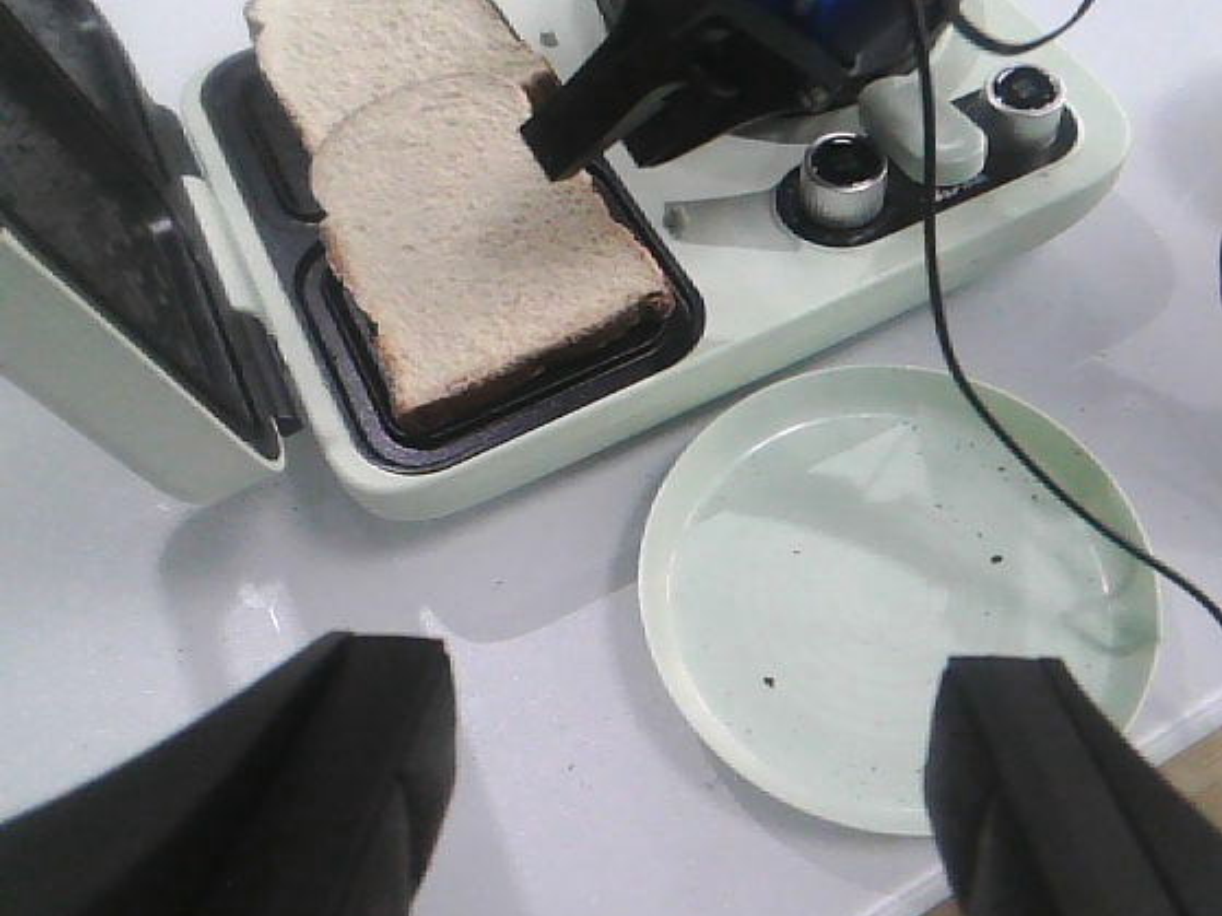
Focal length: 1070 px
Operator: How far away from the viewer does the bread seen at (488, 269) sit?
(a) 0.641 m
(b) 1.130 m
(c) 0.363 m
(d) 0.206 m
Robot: c
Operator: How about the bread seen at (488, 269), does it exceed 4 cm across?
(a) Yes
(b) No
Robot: a
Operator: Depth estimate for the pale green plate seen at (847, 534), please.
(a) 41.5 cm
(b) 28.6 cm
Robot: a
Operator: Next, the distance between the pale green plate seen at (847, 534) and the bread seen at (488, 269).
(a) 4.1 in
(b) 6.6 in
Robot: b
